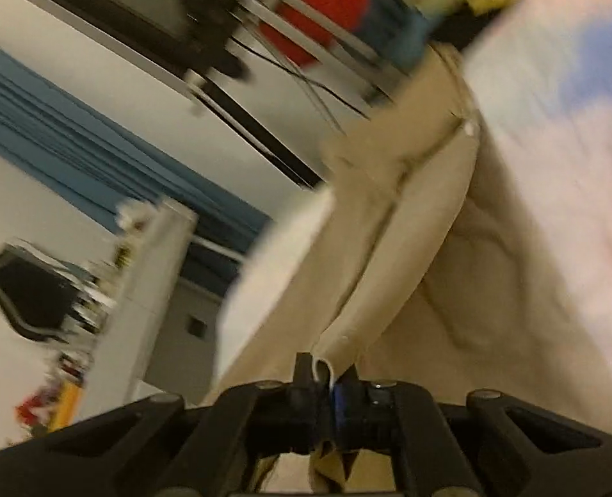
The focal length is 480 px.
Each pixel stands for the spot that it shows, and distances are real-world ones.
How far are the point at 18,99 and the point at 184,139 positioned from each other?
30.20 inches

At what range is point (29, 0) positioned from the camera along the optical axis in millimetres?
1467

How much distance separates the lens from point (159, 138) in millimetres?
1899

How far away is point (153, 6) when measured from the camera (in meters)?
1.646

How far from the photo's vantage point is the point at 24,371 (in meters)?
1.400

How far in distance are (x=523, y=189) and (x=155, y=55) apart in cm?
176.1

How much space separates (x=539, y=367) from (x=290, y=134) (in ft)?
5.393

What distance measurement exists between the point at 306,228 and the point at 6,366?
1301mm

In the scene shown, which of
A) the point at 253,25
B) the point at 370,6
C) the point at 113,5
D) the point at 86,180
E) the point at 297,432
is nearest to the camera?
the point at 297,432

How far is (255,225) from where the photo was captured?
6.926 feet

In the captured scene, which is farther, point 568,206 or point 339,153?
point 339,153

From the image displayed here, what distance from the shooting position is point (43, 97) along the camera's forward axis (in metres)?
1.678

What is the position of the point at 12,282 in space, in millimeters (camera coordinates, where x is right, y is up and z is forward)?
(-1096, -126, 1531)

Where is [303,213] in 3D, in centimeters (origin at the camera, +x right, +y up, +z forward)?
(-0.5, 5.5, 74.5)

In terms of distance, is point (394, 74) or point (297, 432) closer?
point (297, 432)

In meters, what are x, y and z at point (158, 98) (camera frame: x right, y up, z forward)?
(-0.595, 0.600, 1.785)

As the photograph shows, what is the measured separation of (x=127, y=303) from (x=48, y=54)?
109.8cm

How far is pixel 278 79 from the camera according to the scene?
1.694m

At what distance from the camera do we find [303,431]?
0.303ft

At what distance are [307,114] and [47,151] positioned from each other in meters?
1.134

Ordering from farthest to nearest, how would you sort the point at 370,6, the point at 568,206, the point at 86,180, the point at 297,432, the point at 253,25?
the point at 86,180
the point at 370,6
the point at 253,25
the point at 568,206
the point at 297,432

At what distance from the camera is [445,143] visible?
1.658ft

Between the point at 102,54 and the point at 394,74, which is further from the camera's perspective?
the point at 102,54
